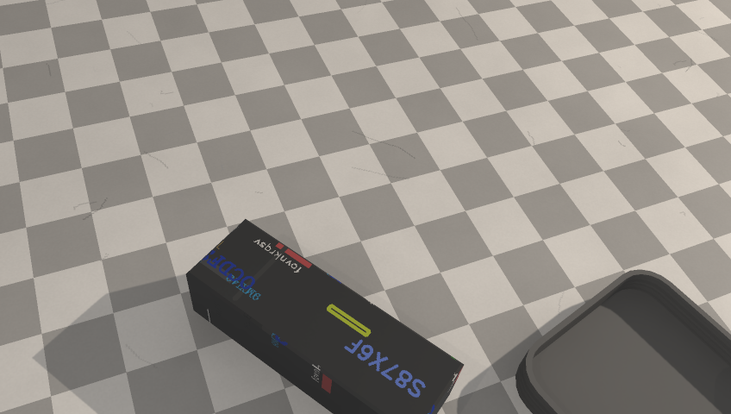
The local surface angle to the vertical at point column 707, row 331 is 0°.
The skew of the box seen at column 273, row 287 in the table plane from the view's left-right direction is 35°.
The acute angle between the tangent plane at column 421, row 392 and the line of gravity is 90°.
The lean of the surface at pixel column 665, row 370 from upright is 90°.
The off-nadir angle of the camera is 38°.
